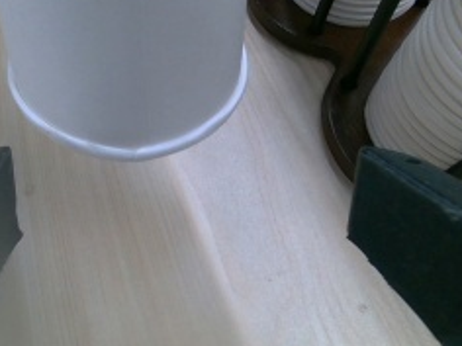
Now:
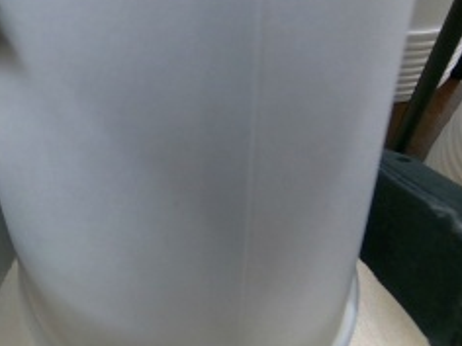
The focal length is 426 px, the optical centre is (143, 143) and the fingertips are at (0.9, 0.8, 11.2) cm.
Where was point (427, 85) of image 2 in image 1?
[383, 13]
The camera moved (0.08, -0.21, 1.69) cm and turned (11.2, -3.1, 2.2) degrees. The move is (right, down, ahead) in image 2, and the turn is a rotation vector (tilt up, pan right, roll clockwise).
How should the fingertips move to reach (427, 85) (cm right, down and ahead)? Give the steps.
Match in image 1: (383, 13)
Lens distortion: small
Corrected for the turn = (383, 13) rotated by (-11.2, 3.1, -2.2) degrees = (400, 88)
Parallax in x = 400 - 427 = -27 px
Pixels from centre = 400 - 143 = 257 px
Depth = (focal length * move right - pixels from centre * move ahead) / parallax = (426 * 0.08 - 257 * 1.69) / (-27) = (34.08 - 434.33) / (-27) = -400.25 / (-27) = 14.8 cm
Right of the camera ≈ 10.0 cm
Down from the camera ≈ -2.1 cm
Offset = (right, down, depth) - fingertips = (10.0, -2.1, 14.8) - (0.9, 0.8, 11.2) = (9.1, -2.9, 3.6) cm
Is that point where the fingertips would close? no
